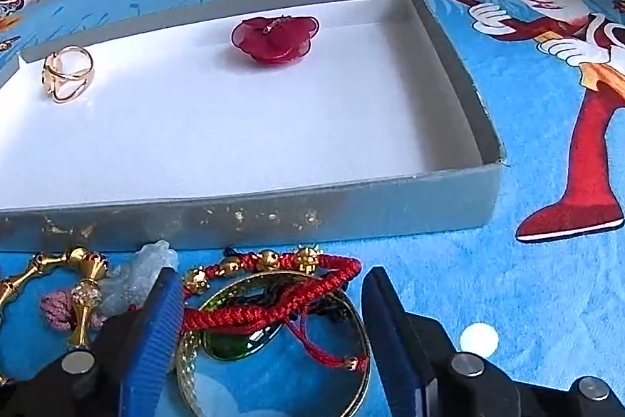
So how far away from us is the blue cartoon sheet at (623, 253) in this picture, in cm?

12.2

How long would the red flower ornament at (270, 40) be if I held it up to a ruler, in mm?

44

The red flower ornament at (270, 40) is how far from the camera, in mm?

232

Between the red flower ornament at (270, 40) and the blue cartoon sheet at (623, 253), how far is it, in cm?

19.9

